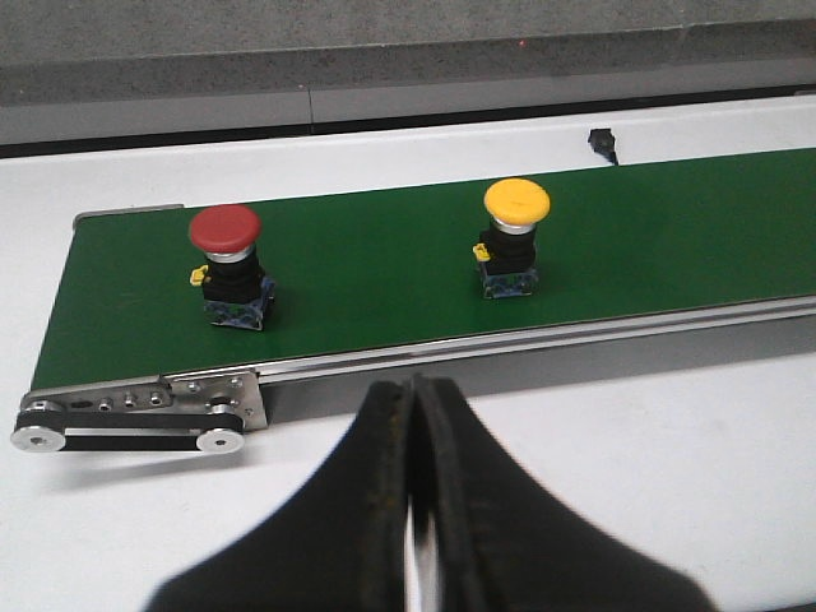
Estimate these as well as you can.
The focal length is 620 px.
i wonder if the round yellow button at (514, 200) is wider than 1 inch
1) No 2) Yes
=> 2
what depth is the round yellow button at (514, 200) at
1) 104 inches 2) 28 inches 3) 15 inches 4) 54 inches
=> 3
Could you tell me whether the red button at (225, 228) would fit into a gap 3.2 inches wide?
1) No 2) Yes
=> 2
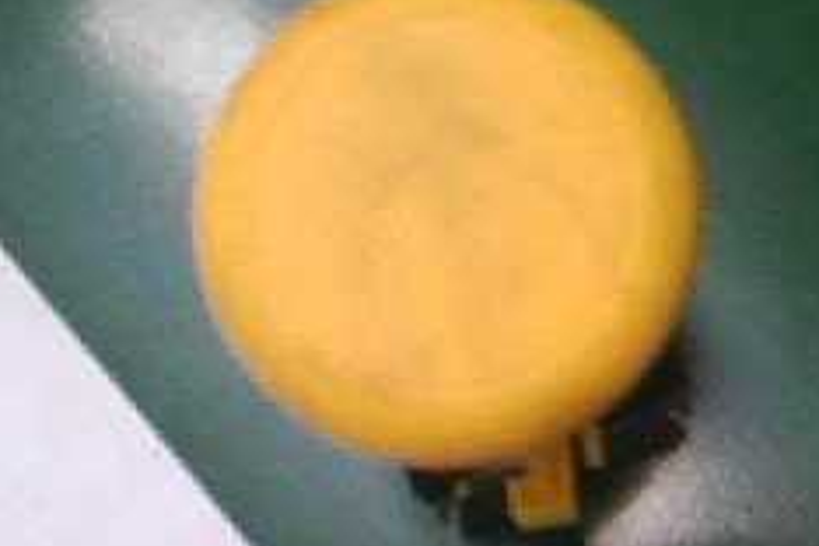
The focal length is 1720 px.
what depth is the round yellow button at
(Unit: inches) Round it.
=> 4 inches.
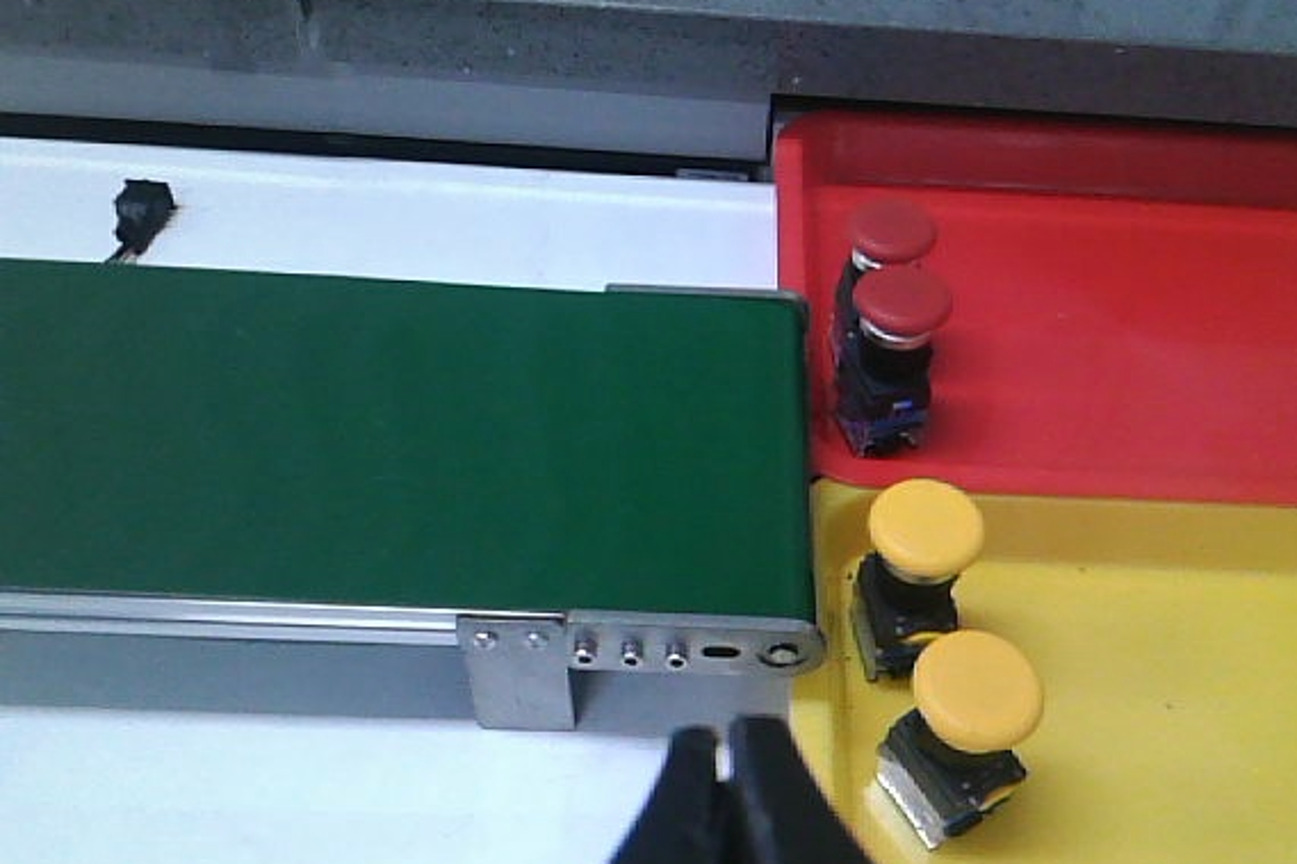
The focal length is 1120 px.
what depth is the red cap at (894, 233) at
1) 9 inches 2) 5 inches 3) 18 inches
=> 3
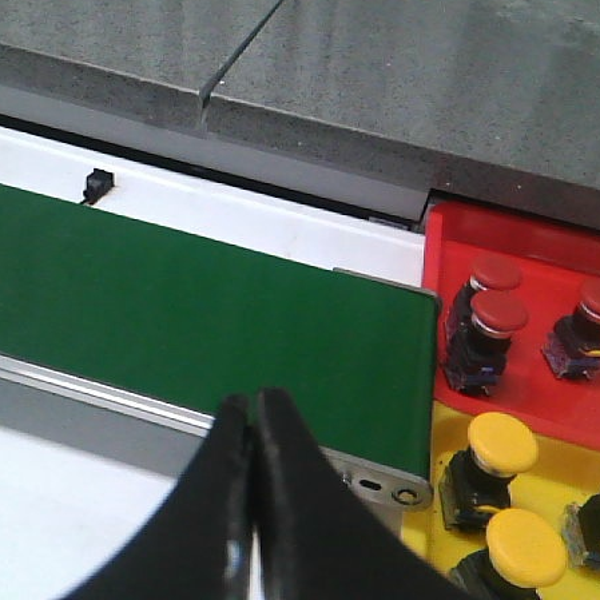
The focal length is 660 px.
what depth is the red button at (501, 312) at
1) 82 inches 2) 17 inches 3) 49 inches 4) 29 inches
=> 2
